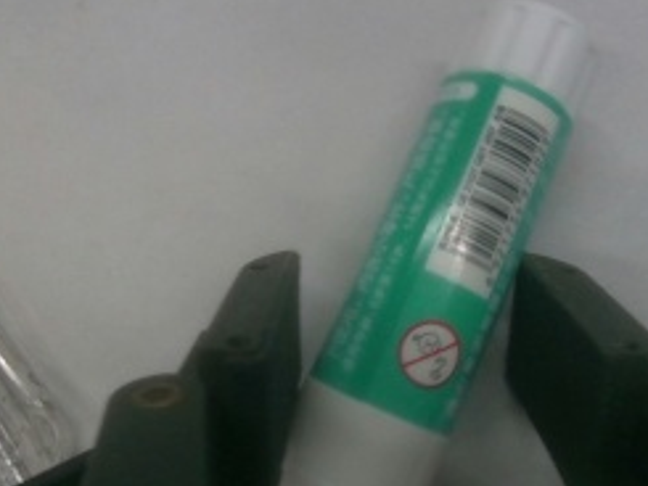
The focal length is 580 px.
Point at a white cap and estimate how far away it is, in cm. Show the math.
Pixel: (530, 43)
Opposite edges: (482, 30), (584, 67)
Size in pixels = sqrt((584 - 482)^2 + (67 - 30)^2) = 109 px
Real size: about 1.9 cm
Distance = focal length * real size / size in pixels = 580 * 1.9 / 109 = 10.1 cm
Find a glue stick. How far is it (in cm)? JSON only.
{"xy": [387, 381], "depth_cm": 8.8}
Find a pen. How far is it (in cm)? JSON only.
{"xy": [9, 421], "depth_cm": 10.5}
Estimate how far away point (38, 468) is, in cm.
10.4
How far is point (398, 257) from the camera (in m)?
0.091
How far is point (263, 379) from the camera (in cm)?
6.7
